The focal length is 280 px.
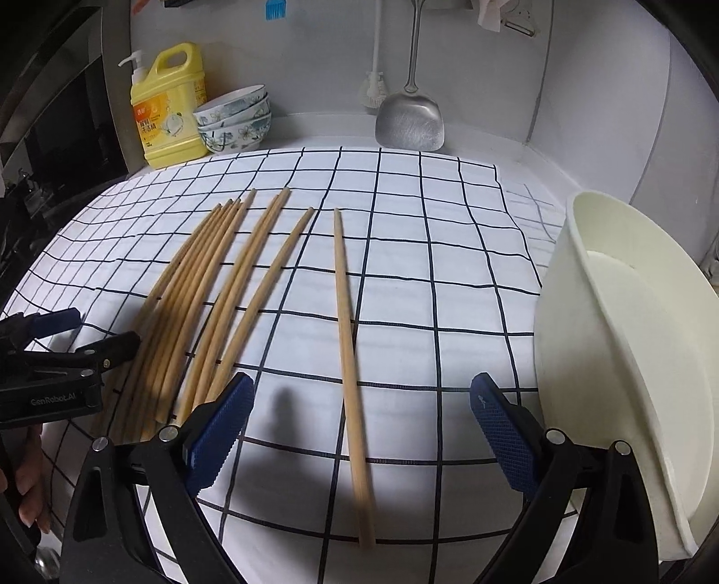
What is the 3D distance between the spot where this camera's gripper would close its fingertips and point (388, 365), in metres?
0.018

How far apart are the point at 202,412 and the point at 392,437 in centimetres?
8.2

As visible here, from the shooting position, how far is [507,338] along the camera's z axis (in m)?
0.151

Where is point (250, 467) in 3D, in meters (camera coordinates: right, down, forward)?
(-0.050, 0.073, 0.103)

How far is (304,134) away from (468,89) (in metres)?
0.281

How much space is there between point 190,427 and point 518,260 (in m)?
0.231

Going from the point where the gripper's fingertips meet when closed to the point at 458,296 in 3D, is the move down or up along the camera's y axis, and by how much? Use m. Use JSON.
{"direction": "up", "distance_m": 0.043}

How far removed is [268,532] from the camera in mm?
84

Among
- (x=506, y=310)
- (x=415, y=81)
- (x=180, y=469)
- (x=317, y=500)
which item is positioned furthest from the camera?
(x=415, y=81)

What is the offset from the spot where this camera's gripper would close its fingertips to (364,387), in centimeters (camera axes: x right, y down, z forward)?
(0.1, 0.4, 0.3)

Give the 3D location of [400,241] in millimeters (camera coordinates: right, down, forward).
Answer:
(30, -49, 204)

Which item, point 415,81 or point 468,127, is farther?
point 468,127

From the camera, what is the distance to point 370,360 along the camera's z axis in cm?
14.3

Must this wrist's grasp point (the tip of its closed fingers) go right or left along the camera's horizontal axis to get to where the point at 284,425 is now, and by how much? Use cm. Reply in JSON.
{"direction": "left", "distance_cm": 3.7}

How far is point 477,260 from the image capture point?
193 mm

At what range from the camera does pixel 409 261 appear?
19.1 cm

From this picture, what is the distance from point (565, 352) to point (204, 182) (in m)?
0.378

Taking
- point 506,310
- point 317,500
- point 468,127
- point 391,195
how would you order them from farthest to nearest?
point 468,127
point 391,195
point 506,310
point 317,500

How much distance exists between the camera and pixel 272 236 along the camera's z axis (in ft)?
0.680

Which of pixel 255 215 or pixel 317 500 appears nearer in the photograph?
pixel 317 500

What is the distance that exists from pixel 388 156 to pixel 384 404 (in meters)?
0.270

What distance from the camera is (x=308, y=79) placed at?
318 millimetres

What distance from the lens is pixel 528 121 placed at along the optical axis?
32.9 centimetres

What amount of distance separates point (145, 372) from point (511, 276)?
0.839 feet

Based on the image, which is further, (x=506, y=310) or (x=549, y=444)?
(x=506, y=310)

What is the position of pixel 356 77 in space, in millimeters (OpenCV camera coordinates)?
(-7, -349, 314)

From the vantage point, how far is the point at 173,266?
18.0 centimetres
